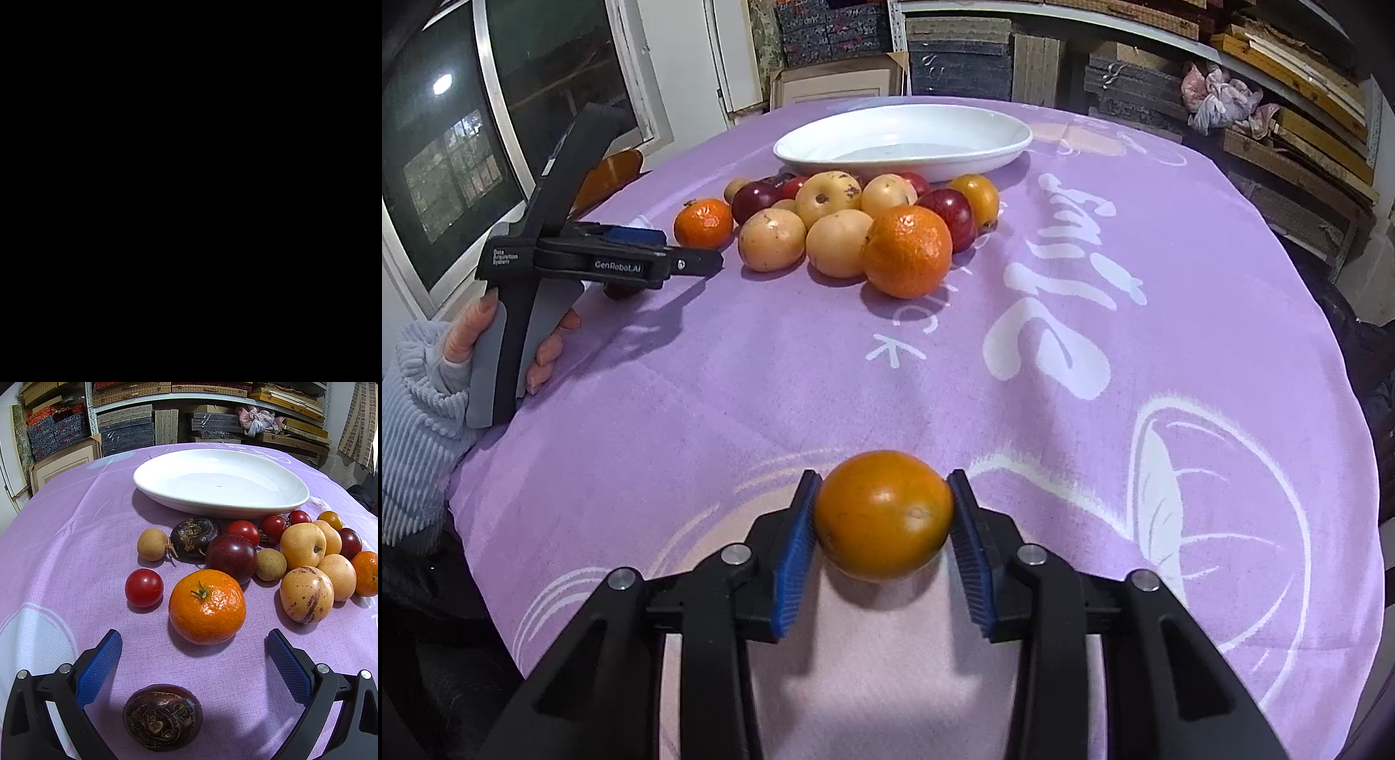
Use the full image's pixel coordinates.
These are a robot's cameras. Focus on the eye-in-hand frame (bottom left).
The tangerine @ (x=207, y=605) is less than 0.2 meters from camera, true? Return JSON. Answer: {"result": true}
Is the dark plum @ (x=232, y=558) more in the foreground than the white oval plate @ (x=165, y=494)? Return JSON. Answer: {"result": true}
If you measured from the camera, how much farther would pixel (x=191, y=510) be than the red cherry tomato @ (x=144, y=587)? In metres, please. Return JSON. Answer: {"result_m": 0.058}
How far from the white oval plate @ (x=165, y=494) is the tangerine @ (x=207, y=605)? In metres, please. Return JSON. Answer: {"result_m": 0.125}
How far is the red cherry tomato @ (x=144, y=587) to pixel (x=106, y=660)? In metres, please. Return JSON. Answer: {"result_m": 0.052}
I need to know: is pixel (x=202, y=665) over 0.068 meters from the camera? Return JSON. Answer: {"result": true}
How far is pixel (x=318, y=534) from where the picture was taken? In metres, please. Return JSON. Answer: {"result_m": 0.119}
